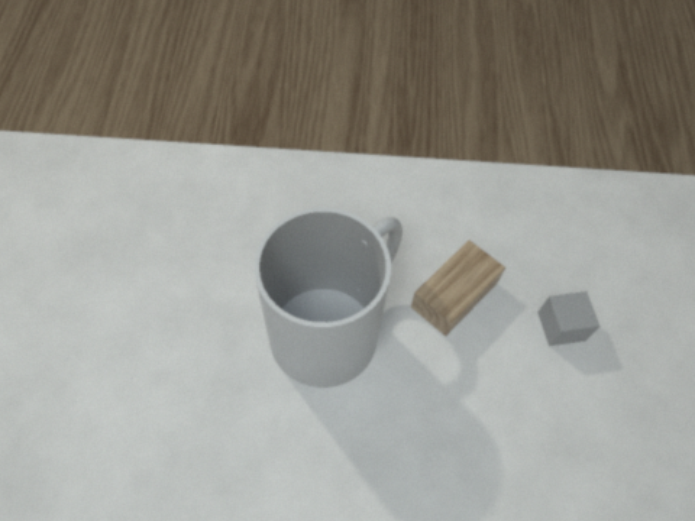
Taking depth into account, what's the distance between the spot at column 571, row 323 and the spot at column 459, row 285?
Approximately 0.085 m.
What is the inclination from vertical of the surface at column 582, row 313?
Approximately 90 deg.
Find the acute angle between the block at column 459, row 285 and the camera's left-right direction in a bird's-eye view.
Approximately 47 deg.
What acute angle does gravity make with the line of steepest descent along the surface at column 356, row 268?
Approximately 0 deg.
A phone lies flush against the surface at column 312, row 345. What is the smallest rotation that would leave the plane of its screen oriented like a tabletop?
Approximately 90 deg.
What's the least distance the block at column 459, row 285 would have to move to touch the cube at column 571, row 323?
Approximately 0.038 m.
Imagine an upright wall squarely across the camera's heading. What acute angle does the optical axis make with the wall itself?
Approximately 30 deg.
